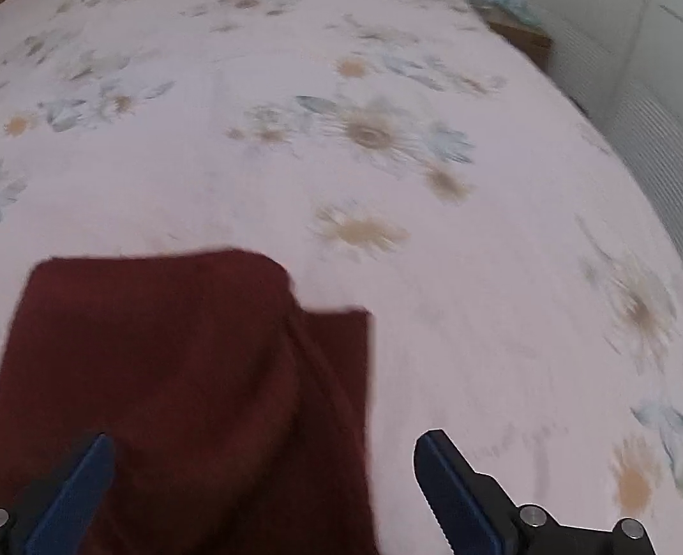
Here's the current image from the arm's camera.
bed pixel - (210,154)
Distance (the spot at (350,362), the spot at (198,91)) - 448 mm
the spot at (25,227) depth estimate - 331 mm
